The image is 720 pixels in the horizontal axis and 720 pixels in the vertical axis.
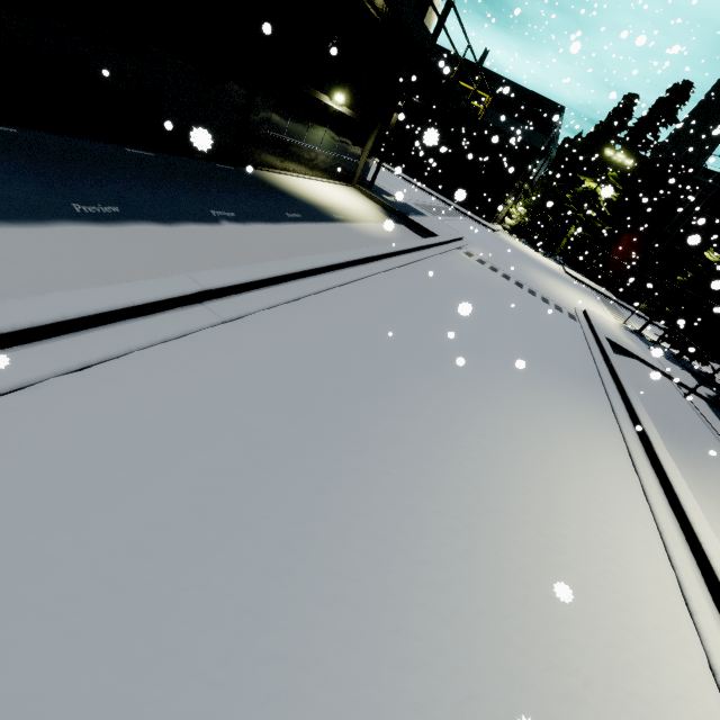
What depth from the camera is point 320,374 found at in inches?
184

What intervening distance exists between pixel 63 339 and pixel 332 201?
11064 millimetres

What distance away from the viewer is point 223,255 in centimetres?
656

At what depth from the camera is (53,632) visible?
189 centimetres

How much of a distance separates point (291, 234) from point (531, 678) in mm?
8923

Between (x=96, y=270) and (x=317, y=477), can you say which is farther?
(x=96, y=270)

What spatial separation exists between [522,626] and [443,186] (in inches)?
1625

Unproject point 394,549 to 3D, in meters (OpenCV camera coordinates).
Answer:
(0.30, 1.66, 3.15)

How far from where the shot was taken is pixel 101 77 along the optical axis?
7004 millimetres

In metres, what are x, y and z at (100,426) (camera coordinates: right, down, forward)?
(-2.06, 0.53, 2.87)

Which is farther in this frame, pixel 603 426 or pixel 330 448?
pixel 603 426

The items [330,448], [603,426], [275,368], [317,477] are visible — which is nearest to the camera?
[317,477]

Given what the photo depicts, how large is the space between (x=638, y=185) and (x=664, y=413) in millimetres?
36983

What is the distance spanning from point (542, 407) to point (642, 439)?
2.71 metres

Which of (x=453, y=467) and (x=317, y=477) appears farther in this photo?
(x=453, y=467)

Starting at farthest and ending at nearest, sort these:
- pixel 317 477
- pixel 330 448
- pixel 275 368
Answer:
pixel 275 368 → pixel 330 448 → pixel 317 477

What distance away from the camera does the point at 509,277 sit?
17.7 meters

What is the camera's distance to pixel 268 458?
10.9ft

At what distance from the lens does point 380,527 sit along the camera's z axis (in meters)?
3.28

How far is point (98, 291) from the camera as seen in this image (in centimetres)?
362

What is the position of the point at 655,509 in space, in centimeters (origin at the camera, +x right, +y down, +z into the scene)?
(464, 234, 566)

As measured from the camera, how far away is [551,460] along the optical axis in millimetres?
5570

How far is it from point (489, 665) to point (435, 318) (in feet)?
21.3
